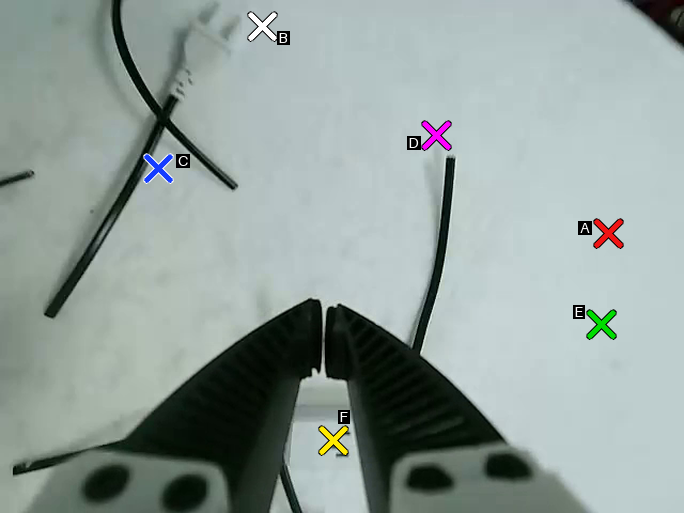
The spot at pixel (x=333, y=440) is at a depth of 0.26 m.
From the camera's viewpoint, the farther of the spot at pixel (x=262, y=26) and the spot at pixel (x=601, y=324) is the spot at pixel (x=601, y=324).
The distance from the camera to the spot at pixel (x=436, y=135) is 0.28 m.
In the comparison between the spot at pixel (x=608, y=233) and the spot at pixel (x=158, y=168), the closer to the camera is the spot at pixel (x=158, y=168).
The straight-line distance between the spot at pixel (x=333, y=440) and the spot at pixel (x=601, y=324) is 0.19 m.
